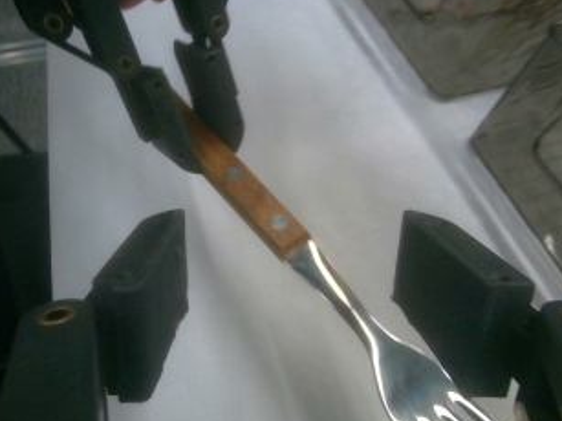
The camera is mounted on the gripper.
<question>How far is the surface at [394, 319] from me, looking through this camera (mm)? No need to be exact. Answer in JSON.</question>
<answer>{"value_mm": 189}</answer>
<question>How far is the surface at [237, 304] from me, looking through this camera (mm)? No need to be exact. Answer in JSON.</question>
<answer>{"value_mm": 182}</answer>
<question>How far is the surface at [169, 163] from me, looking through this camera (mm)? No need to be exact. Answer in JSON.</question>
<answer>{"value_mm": 216}</answer>
